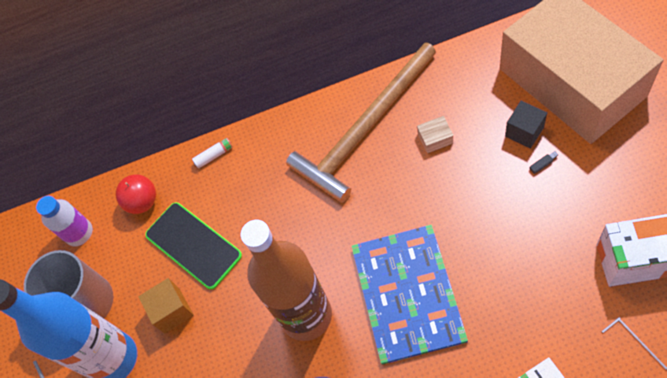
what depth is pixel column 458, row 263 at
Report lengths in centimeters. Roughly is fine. roughly 104 cm
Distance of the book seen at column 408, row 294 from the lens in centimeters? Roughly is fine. roughly 102 cm
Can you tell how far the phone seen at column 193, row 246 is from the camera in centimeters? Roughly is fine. roughly 110 cm
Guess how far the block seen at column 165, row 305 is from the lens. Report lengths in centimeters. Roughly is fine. roughly 102 cm
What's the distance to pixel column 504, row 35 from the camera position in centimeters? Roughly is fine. roughly 109 cm
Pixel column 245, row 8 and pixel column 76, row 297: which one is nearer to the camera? pixel column 76, row 297
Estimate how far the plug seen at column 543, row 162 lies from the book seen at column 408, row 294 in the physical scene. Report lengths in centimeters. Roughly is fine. roughly 28 cm
